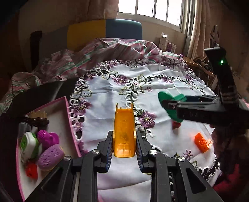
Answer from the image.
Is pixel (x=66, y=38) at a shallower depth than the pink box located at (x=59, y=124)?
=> Nope.
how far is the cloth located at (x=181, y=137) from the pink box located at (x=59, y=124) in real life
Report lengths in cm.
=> Approximately 32.1 cm.
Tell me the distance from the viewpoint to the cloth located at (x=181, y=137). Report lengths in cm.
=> Approximately 21.0 cm.
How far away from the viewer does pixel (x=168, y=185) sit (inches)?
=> Approximately 1.5 in.
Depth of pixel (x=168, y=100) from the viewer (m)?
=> Approximately 0.171 m.
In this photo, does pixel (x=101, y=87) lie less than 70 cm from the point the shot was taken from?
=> Yep.
